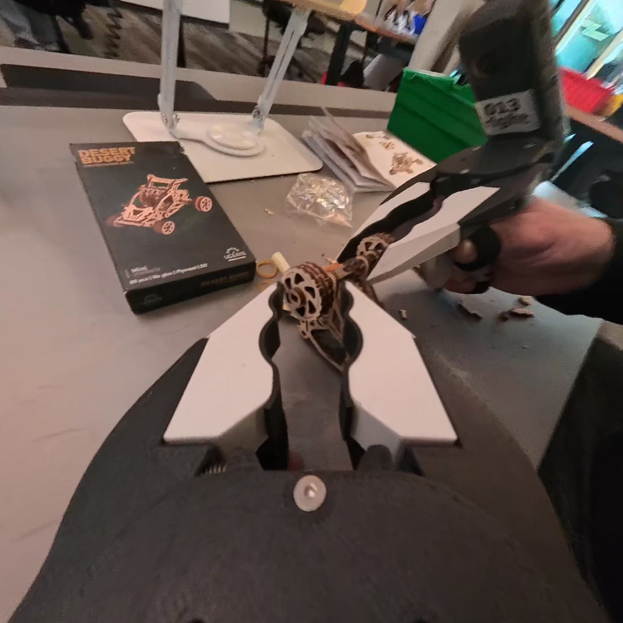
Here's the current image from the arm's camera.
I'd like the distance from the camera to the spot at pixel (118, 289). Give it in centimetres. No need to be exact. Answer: 19 centimetres
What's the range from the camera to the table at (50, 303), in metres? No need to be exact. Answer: 0.17 metres
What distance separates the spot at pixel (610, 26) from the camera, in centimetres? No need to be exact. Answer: 392 centimetres
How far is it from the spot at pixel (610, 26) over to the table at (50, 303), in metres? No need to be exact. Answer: 7.34 metres
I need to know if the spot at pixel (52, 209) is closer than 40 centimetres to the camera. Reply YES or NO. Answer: YES
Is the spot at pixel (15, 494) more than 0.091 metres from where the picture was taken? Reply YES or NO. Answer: YES
